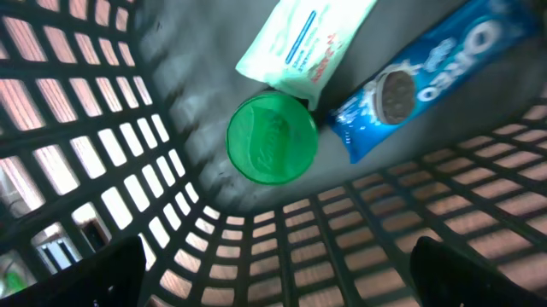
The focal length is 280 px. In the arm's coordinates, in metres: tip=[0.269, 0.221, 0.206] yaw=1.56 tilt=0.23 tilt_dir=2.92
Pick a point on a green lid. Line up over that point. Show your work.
Green lid: at (272, 130)
Going straight down, the gripper lands at: (267, 167)
Error right in the picture ~ 0.003 m
Error up in the picture ~ 0.026 m
Picture right, in the arm's axes = (cos(yaw), sin(yaw)) = (cos(1.56), sin(1.56)) = (0.011, 1.000)
Picture up, in the arm's axes = (-sin(yaw), cos(yaw)) = (-1.000, 0.011)
Move = error right * picture right + error up * picture up = 0.003 * (0.011, 1.000) + 0.026 * (-1.000, 0.011) = (-0.026, 0.003) m
Goal = tip + move = (0.269, 0.221) + (-0.026, 0.003) = (0.243, 0.224) m
Length of the move = sqrt((-0.026)**2 + 0.003**2) = 0.026 m
Lined up before the move (within 0.02 m)? 0.026 >= 0.02, so no
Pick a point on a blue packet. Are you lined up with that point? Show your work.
Blue packet: at (491, 24)
Going straight down, the gripper lands at: (267, 167)
Error right in the picture ~ 0.198 m
Error up in the picture ~ 0.114 m
Picture right, in the arm's axes = (cos(yaw), sin(yaw)) = (cos(1.56), sin(1.56)) = (0.011, 1.000)
Picture up, in the arm's axes = (-sin(yaw), cos(yaw)) = (-1.000, 0.011)
Move = error right * picture right + error up * picture up = 0.198 * (0.011, 1.000) + 0.114 * (-1.000, 0.011) = (-0.112, 0.199) m
Goal = tip + move = (0.269, 0.221) + (-0.112, 0.199) = (0.157, 0.420) m
Length of the move = sqrt((-0.112)**2 + 0.199**2) = 0.228 m
Lined up (within 0.02 m)? 0.228 >= 0.02, so no
